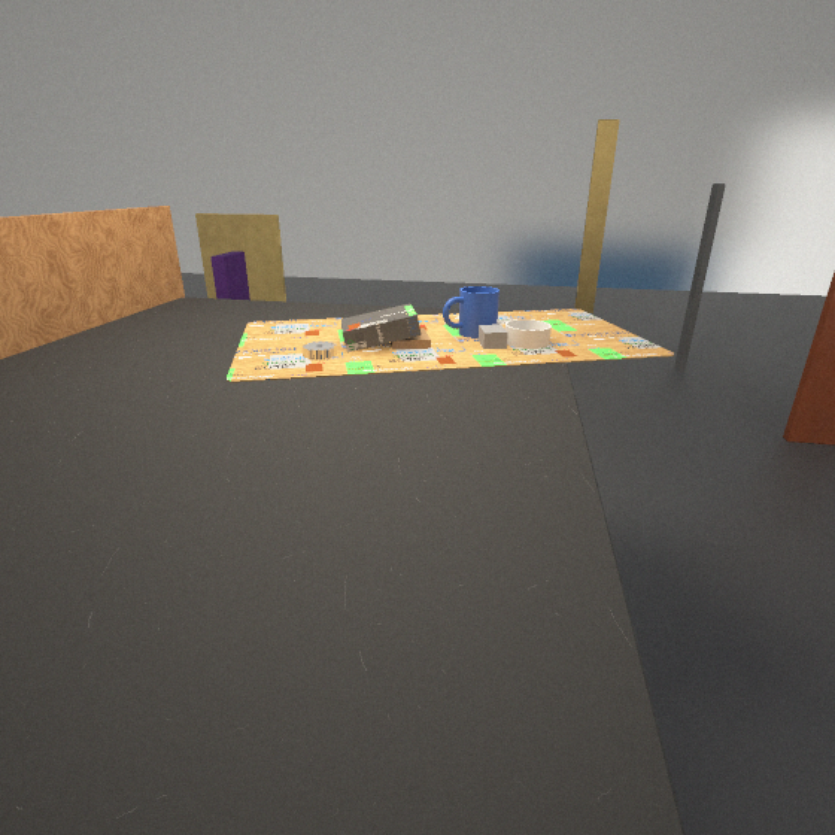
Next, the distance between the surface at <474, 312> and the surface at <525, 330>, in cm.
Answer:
9.6
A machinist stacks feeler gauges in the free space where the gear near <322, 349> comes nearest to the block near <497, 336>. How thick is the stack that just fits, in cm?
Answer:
22.9
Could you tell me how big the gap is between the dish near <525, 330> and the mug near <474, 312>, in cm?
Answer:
2.4
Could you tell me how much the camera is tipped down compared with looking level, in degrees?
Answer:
24
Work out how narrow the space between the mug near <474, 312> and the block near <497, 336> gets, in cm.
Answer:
1.1
